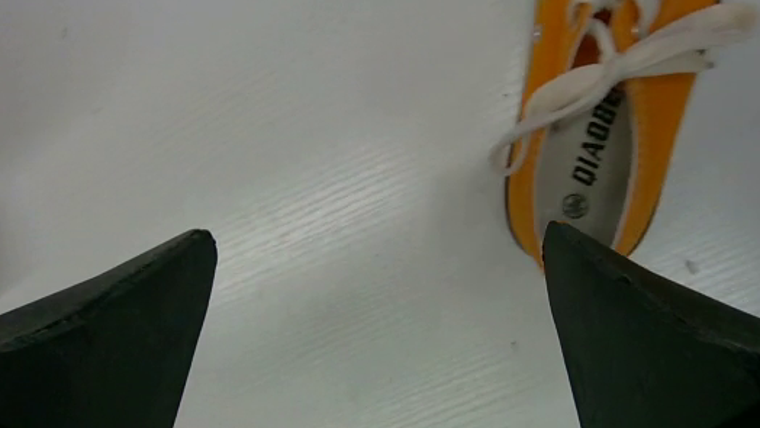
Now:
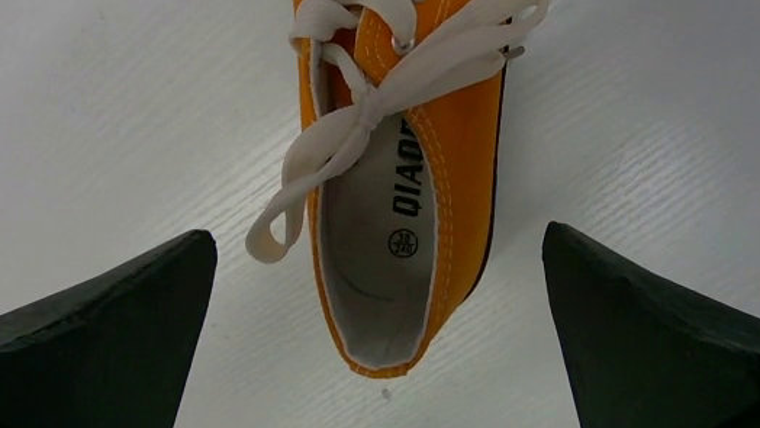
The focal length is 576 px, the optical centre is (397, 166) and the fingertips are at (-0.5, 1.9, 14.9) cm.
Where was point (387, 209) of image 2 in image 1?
[568, 175]
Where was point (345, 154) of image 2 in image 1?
[590, 97]
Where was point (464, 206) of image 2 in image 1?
[651, 171]
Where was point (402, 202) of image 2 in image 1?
[581, 172]
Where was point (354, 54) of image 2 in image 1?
[611, 28]
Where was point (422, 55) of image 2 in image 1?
[657, 41]
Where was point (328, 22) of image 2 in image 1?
out of view
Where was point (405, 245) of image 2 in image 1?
[575, 208]
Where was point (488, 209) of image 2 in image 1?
[660, 183]
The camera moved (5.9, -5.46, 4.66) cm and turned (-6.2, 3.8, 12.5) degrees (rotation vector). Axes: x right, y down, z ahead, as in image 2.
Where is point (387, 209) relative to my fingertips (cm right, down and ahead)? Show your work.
Same point in image 1: (568, 175)
Lens distortion: small
Without the rotation = (568, 175) rotated by (6.2, -3.8, -12.5) degrees = (520, 81)
Parallax in x = 520 - 387 = 133 px
Pixels from centre = 520 - 397 = 123 px
Depth = (focal length * move right - pixels from centre * move ahead) / parallax = (576 * 5.9 - 123 * 4.66) / 133 = (3398.4 - 573.18) / 133 = 2825.22 / 133 = 21.2 cm
Right of the camera = (x - centre x) * depth / focal length = (387 - 397) * 21.2 / 576 = -0.4 cm
Down from the camera = (y - centre y) * depth / focal length = (209 - 166) * 21.2 / 576 = 1.6 cm
Offset = (right, down, depth) - fingertips = (-0.4, 1.6, 21.2) - (-0.5, 1.9, 14.9) = (0.1, -0.3, 6.3) cm
Between the fingers? no
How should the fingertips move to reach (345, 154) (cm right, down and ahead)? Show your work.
Same point in image 1: (590, 97)
Lens distortion: small
Without the rotation = (590, 97) rotated by (6.2, -3.8, -12.5) degrees = (526, -1)
Parallax in x = 526 - 345 = 181 px
Pixels from centre = 526 - 397 = 129 px
Depth = (focal length * move right - pixels from centre * move ahead) / parallax = (576 * 5.9 - 129 * 4.66) / 181 = (3398.4 - 601.14) / 181 = 2797.26 / 181 = 15.5 cm
Right of the camera = (x - centre x) * depth / focal length = (345 - 397) * 15.5 / 576 = -1.4 cm
Down from the camera = (y - centre y) * depth / focal length = (154 - 166) * 15.5 / 576 = -0.3 cm
Offset = (right, down, depth) - fingertips = (-1.4, -0.3, 15.5) - (-0.5, 1.9, 14.9) = (-0.9, -2.2, 0.6) cm
Between the fingers? no
